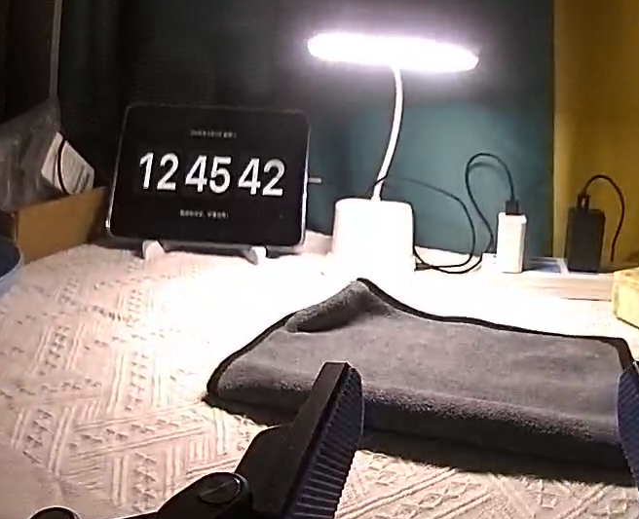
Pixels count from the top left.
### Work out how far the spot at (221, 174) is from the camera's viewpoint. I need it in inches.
Depth: 29.0 inches.

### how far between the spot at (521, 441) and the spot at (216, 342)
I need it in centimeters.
Roughly 27.1 centimeters in a straight line.

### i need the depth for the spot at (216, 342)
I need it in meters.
It's 0.508 meters away.

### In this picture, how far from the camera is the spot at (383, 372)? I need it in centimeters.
The spot at (383, 372) sits about 43.3 centimeters away.

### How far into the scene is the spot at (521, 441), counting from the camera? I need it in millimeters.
About 339 millimeters from the camera.

